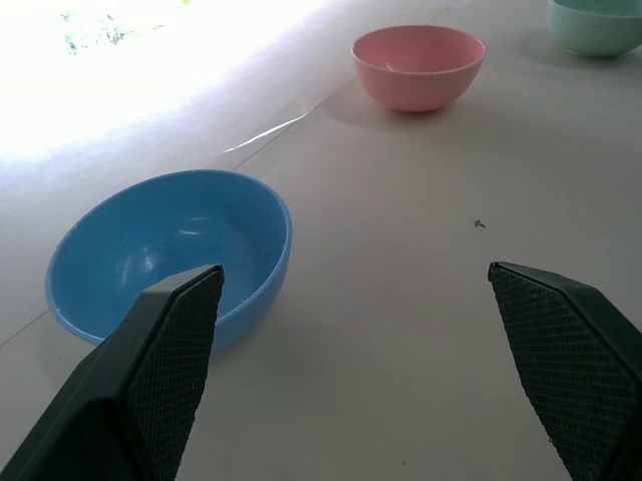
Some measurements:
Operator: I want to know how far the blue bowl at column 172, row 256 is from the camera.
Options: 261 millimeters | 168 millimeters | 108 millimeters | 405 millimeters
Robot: 261 millimeters
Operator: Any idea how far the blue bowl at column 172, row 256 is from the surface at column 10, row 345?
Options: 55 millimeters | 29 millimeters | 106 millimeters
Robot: 106 millimeters
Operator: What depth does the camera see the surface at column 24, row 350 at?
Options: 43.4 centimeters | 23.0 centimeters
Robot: 23.0 centimeters
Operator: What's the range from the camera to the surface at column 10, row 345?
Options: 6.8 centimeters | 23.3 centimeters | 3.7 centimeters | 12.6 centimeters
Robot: 23.3 centimeters
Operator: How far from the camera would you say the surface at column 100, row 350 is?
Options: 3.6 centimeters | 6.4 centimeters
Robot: 6.4 centimeters
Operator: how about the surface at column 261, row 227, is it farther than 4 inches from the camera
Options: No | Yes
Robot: Yes
